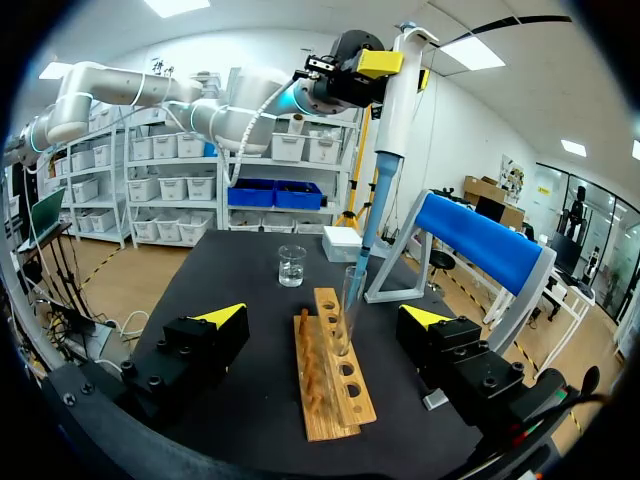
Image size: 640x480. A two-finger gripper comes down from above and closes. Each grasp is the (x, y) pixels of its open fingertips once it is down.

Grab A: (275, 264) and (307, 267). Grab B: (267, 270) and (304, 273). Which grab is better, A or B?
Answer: A

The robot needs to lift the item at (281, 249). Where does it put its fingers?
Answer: [[274, 260], [308, 263]]

